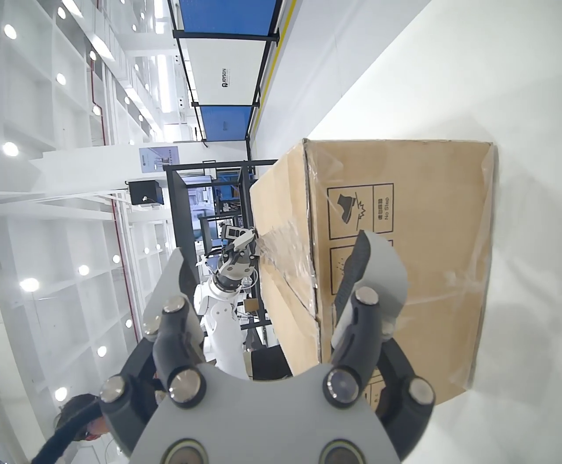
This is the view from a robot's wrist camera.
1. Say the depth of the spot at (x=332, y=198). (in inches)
5 in
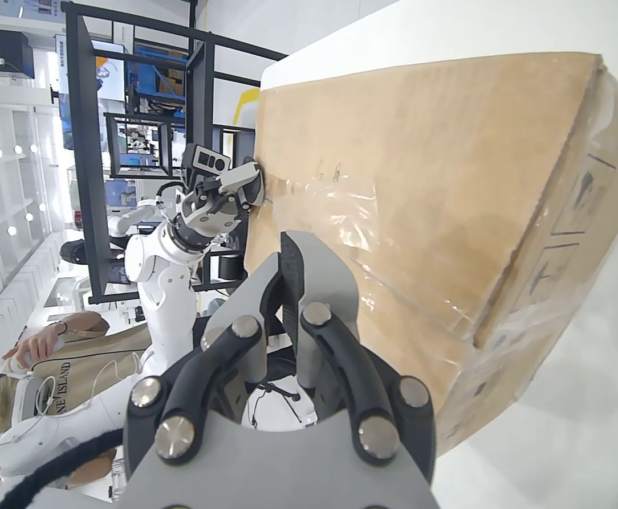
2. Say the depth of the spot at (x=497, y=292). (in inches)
5 in
